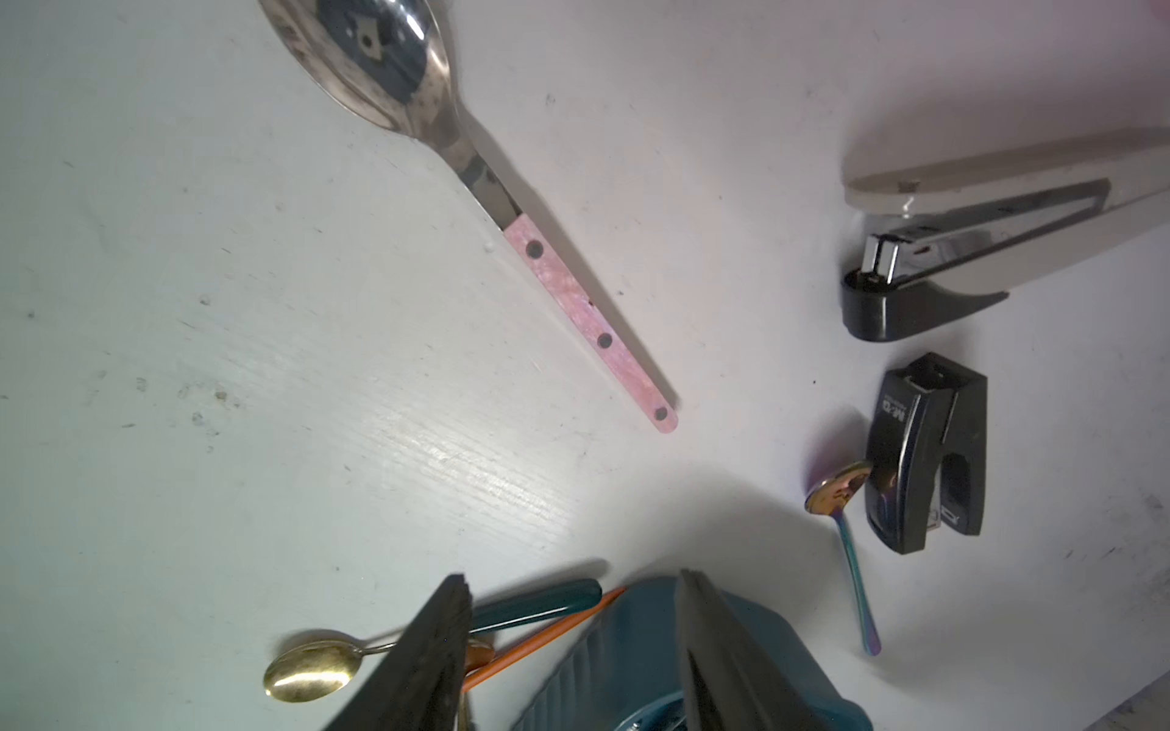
viewer distance to the black stapler located at <928, 432> (centimetres) ... 19.6
nearer of the blue handle located at <570, 597> and the steel spoon located at <372, 49> ... steel spoon
object length the black stapler located at <928, 432> (centimetres) ... 10.0
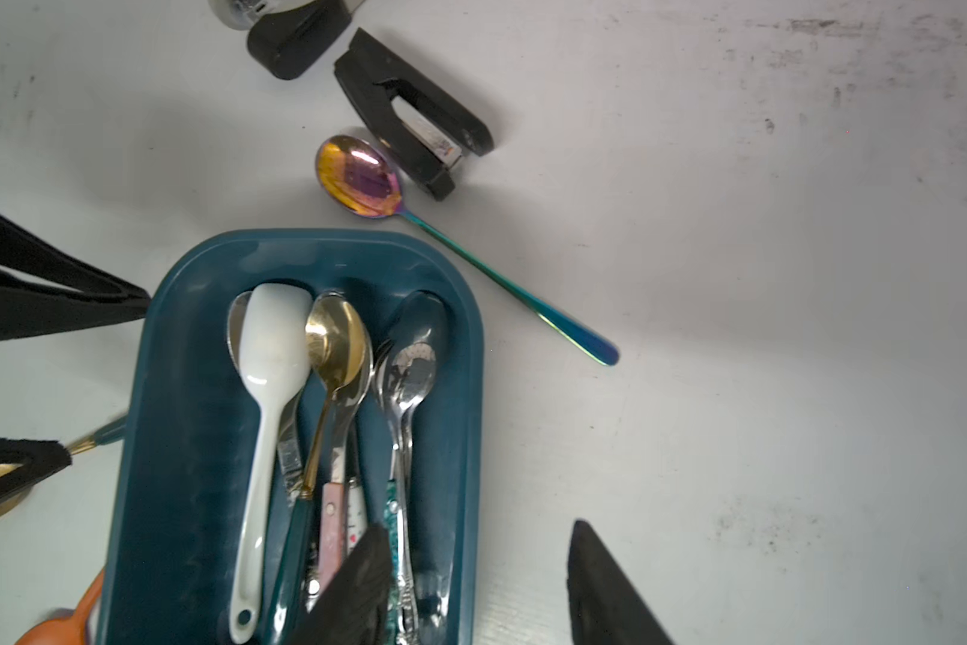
viewer distance to the rainbow-coloured spoon located at <354, 172> (centimetres) ... 23.7
